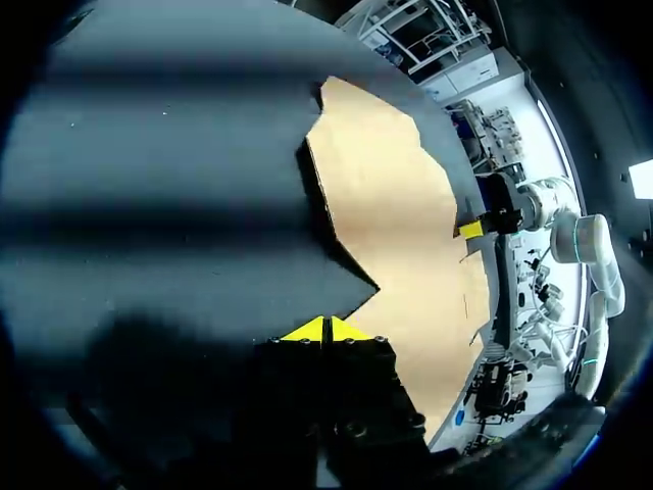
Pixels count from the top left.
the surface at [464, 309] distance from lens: 9.8 inches
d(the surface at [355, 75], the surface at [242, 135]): 7.7 inches
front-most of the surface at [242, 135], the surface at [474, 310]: the surface at [242, 135]
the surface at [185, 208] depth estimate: 3.0 inches
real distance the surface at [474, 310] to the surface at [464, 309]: 2.3 inches
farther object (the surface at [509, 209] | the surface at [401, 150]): the surface at [509, 209]
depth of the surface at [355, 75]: 8.1 inches
